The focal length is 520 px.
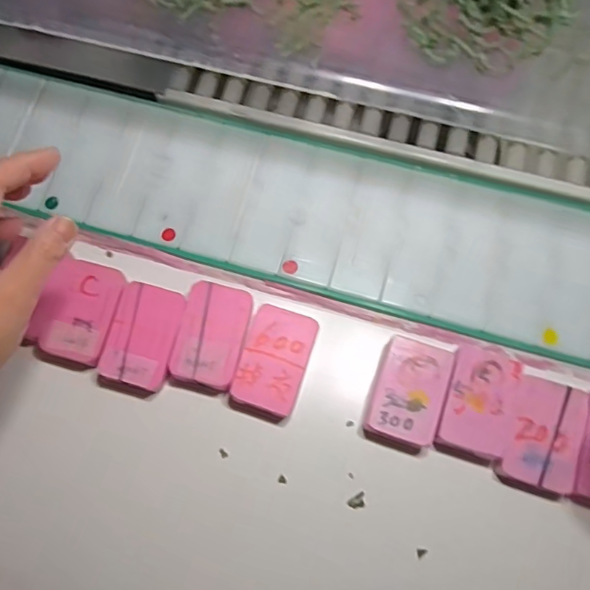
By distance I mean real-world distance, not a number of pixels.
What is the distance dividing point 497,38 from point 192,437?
12.43 inches

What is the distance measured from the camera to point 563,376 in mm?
377

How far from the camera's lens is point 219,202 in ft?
1.305

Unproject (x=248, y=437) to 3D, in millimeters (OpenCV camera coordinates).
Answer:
(-33, 101, 351)

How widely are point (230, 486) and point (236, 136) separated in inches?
10.55

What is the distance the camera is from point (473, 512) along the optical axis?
34.7cm

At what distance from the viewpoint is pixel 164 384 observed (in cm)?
35.9

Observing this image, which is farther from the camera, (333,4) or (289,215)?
(289,215)

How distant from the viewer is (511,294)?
39.2 centimetres

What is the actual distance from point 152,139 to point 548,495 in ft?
1.269

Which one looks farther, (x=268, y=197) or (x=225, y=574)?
(x=268, y=197)

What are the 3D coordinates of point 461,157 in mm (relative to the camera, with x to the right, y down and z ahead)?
(129, -107, 442)

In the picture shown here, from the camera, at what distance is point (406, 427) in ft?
1.135

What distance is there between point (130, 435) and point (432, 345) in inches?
8.64

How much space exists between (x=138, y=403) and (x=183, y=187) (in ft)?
0.552

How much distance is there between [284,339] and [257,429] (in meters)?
0.065

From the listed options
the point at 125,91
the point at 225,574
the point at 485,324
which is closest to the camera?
the point at 225,574

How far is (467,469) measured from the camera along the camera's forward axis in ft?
1.176

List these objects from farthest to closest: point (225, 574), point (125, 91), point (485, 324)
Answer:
point (125, 91)
point (485, 324)
point (225, 574)

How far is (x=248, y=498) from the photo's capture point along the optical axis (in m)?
0.340

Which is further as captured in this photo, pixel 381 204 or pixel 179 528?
pixel 381 204

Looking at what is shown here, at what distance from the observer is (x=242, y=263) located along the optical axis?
1.268 feet

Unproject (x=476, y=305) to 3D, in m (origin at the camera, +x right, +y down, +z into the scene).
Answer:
(0.127, 0.010, 0.386)
